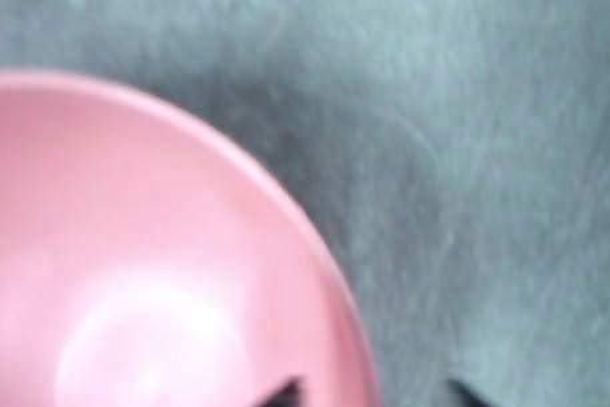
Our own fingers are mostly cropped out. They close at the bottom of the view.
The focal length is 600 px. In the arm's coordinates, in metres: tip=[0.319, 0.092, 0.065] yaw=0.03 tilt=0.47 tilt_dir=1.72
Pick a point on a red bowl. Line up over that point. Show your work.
Red bowl: at (136, 283)
Going straight down, the gripper lands at: (373, 390)
Error right in the picture ≈ -0.076 m
Error up in the picture ≈ 0.027 m
Picture right, in the arm's axes = (cos(yaw), sin(yaw)) = (cos(0.03), sin(0.03)) = (1.000, 0.030)
Picture up, in the arm's axes = (-sin(yaw), cos(yaw)) = (-0.030, 1.000)
Move = error right · picture right + error up · picture up = -0.076 · (1.000, 0.030) + 0.027 · (-0.030, 1.000) = (-0.077, 0.025) m
Goal = tip + move = (0.319, 0.092) + (-0.077, 0.025) = (0.242, 0.117) m
Length of the move = √((-0.077)² + 0.025²) = 0.081 m
Lined up already (within 0.02 m)? 0.081 ≥ 0.02, so no
